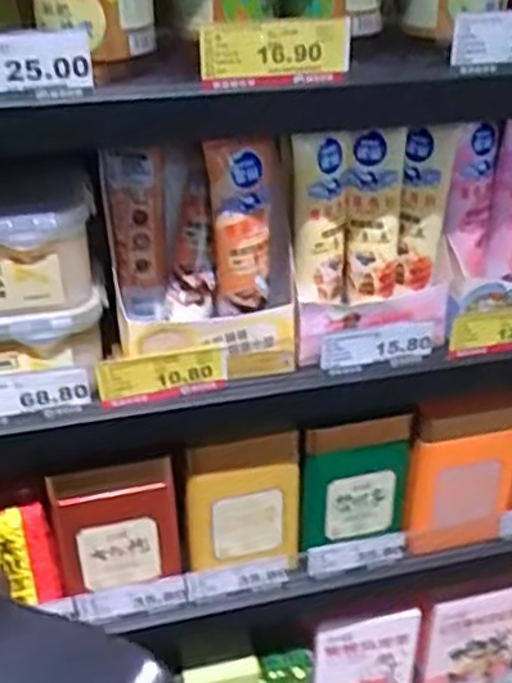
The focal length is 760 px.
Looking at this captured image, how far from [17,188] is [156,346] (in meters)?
0.15

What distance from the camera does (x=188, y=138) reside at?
47.6cm

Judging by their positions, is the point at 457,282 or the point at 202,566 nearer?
the point at 457,282

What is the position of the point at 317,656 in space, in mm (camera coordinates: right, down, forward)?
(61, 316, 778)

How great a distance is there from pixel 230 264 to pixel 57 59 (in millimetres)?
179

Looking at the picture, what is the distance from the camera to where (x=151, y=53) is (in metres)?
0.47

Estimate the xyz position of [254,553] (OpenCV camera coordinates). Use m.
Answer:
(-0.002, 0.187, 0.681)

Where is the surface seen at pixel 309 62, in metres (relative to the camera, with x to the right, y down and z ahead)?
(0.033, -0.170, 0.456)

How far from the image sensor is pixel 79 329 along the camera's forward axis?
536 mm

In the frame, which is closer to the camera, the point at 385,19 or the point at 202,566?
the point at 385,19

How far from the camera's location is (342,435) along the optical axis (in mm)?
645

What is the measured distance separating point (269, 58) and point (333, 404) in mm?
274

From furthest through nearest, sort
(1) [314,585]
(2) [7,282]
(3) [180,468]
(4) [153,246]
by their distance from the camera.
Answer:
1. (1) [314,585]
2. (3) [180,468]
3. (4) [153,246]
4. (2) [7,282]

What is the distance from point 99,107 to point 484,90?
0.25 metres

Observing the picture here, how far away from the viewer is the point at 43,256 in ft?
1.64

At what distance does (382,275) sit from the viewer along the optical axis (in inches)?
22.75

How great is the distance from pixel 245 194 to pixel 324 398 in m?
0.18

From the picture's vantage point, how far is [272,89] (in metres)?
0.46

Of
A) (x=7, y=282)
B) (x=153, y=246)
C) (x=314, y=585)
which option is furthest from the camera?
(x=314, y=585)

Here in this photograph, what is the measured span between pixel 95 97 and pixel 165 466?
29.6 centimetres

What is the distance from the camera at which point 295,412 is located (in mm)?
597

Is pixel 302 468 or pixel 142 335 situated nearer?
pixel 142 335

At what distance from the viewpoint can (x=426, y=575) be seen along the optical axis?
2.382 ft
